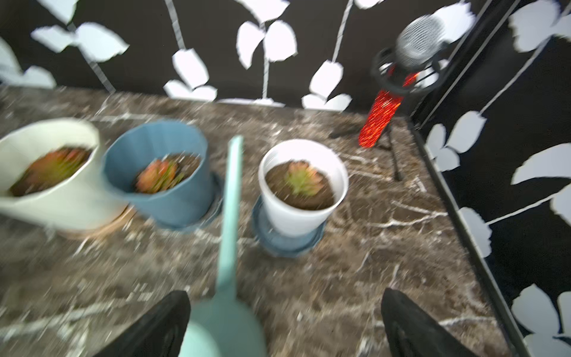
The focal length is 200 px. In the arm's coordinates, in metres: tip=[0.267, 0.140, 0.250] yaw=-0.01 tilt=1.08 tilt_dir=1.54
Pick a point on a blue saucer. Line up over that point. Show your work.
Blue saucer: pixel (287, 244)
Spot straight below the gripper: (276, 324)
Error right in the image ≈ 0.016 m
Error up in the image ≈ 0.110 m
Image right, in the arm's axes = (cos(yaw), sin(yaw)) = (cos(-0.01), sin(-0.01)) = (1.000, -0.010)
Image up, in the arm's axes = (-sin(yaw), cos(yaw)) = (0.010, 1.000)
Move = error right · image right + error up · image up = 0.016 · (1.000, -0.010) + 0.110 · (0.010, 1.000) = (0.017, 0.110) m
New position = tip + move = (0.267, 0.140) + (0.017, 0.110) = (0.284, 0.250) m
Distance to move = √(0.017² + 0.110²) = 0.111 m
Lined up already (within 0.02 m)? 0.111 ≥ 0.02, so no
